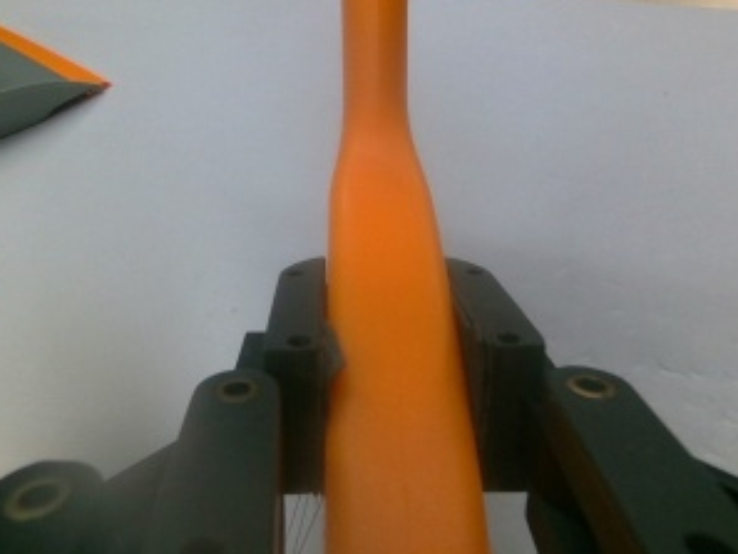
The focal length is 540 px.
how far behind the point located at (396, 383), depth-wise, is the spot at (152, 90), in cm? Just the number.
19.8
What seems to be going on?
The gripper seems to be grasping or about to grasp a long object between its jaws.
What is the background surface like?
A plain, pale whitish surface
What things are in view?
A long orange object, dark gripper jaws, and part of a dark grey and orange item at the left edge.
